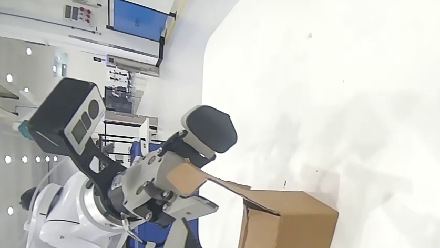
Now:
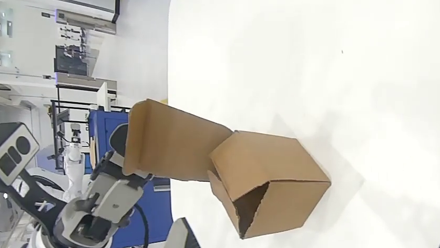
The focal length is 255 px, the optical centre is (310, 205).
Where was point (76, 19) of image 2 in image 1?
[124, 63]
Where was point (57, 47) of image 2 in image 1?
[106, 88]
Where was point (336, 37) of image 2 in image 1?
[339, 70]
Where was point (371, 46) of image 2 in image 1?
[368, 75]
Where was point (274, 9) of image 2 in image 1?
[289, 50]
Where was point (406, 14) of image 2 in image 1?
[395, 47]
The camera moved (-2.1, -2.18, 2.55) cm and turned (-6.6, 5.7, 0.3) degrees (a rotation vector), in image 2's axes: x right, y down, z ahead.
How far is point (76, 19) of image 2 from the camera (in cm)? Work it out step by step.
Same point in image 1: (124, 63)
Lens distortion: too large to triangulate
Estimated depth: about 389.9 cm
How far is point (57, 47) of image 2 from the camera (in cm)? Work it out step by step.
Same point in image 1: (106, 88)
Lens distortion: too large to triangulate
Estimated depth: about 393.5 cm
